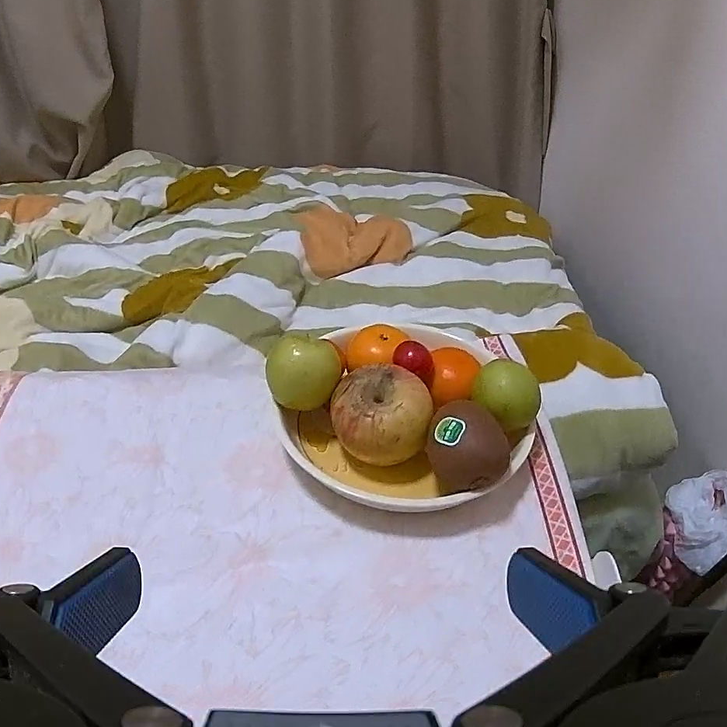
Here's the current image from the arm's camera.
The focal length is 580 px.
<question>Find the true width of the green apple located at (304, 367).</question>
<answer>~0.053 m</answer>
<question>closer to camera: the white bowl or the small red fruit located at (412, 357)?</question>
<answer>The white bowl</answer>
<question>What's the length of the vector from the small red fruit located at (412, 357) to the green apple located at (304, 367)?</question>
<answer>~0.082 m</answer>
